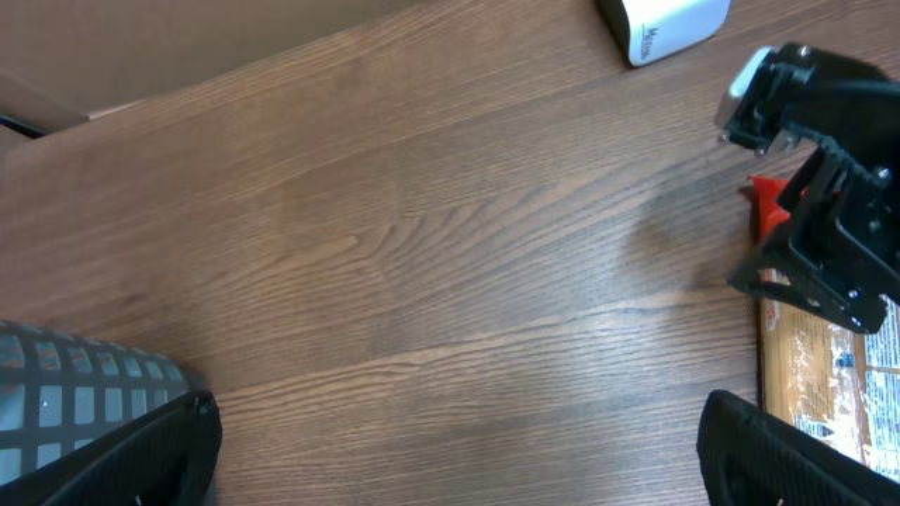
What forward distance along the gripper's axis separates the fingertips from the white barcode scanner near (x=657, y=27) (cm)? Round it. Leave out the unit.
37

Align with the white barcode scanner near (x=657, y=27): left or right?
right

